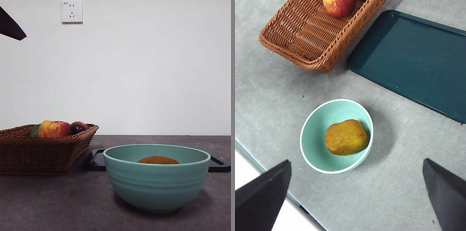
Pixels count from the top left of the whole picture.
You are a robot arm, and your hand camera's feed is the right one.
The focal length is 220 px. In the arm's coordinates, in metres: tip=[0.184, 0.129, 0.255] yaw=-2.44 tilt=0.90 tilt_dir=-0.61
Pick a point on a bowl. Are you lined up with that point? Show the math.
Bowl: pixel (310, 152)
Going straight down, the gripper lands at: (406, 206)
Offset right in the picture ≈ -0.146 m
Offset up in the picture ≈ 0.084 m
Picture right, in the arm's axes = (cos(yaw), sin(yaw)) = (cos(-2.44), sin(-2.44)) = (-0.764, -0.645)
Picture up, in the arm's axes = (-sin(yaw), cos(yaw)) = (0.645, -0.764)
Move = offset right * picture right + offset up * picture up = -0.146 * (-0.764, -0.645) + 0.084 * (0.645, -0.764) = (0.166, 0.030) m
Goal = tip + move = (0.184, 0.129) + (0.166, 0.030) = (0.350, 0.159) m
Distance to move = sqrt(0.166^2 + 0.030^2) = 0.169 m
Lined up (within 0.02 m)? 0.169 >= 0.02, so no
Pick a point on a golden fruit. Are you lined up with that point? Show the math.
Golden fruit: pixel (347, 137)
Going straight down, the gripper lands at: (406, 206)
Offset right in the picture ≈ -0.075 m
Offset up in the picture ≈ 0.095 m
Picture right, in the arm's axes = (cos(yaw), sin(yaw)) = (cos(-2.44), sin(-2.44)) = (-0.764, -0.645)
Picture up, in the arm's axes = (-sin(yaw), cos(yaw)) = (0.645, -0.764)
Move = offset right * picture right + offset up * picture up = -0.075 * (-0.764, -0.645) + 0.095 * (0.645, -0.764) = (0.119, -0.024) m
Goal = tip + move = (0.184, 0.129) + (0.119, -0.024) = (0.303, 0.105) m
Distance to move = sqrt(0.119^2 + (-0.024)^2) = 0.121 m
Lined up (within 0.02 m)? 0.121 >= 0.02, so no
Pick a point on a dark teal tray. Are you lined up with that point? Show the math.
Dark teal tray: pixel (430, 63)
Going straight down, the gripper lands at: (406, 206)
Offset right in the picture ≈ 0.068 m
Offset up in the picture ≈ 0.236 m
Picture right, in the arm's axes = (cos(yaw), sin(yaw)) = (cos(-2.44), sin(-2.44)) = (-0.764, -0.645)
Picture up, in the arm's axes = (-sin(yaw), cos(yaw)) = (0.645, -0.764)
Move = offset right * picture right + offset up * picture up = 0.068 * (-0.764, -0.645) + 0.236 * (0.645, -0.764) = (0.100, -0.224) m
Goal = tip + move = (0.184, 0.129) + (0.100, -0.224) = (0.284, -0.095) m
Distance to move = sqrt(0.100^2 + (-0.224)^2) = 0.245 m
Lined up (within 0.02 m)? 0.245 >= 0.02, so no
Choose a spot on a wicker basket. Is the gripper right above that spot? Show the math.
Wicker basket: pixel (314, 36)
Going straight down, the gripper lands at: (406, 206)
Offset right in the picture ≈ -0.166 m
Offset up in the picture ≈ 0.356 m
Picture right, in the arm's axes = (cos(yaw), sin(yaw)) = (cos(-2.44), sin(-2.44)) = (-0.764, -0.645)
Picture up, in the arm's axes = (-sin(yaw), cos(yaw)) = (0.645, -0.764)
Move = offset right * picture right + offset up * picture up = -0.166 * (-0.764, -0.645) + 0.356 * (0.645, -0.764) = (0.356, -0.165) m
Goal = tip + move = (0.184, 0.129) + (0.356, -0.165) = (0.540, -0.036) m
Distance to move = sqrt(0.356^2 + (-0.165)^2) = 0.392 m
Lined up (within 0.02 m)? 0.392 >= 0.02, so no
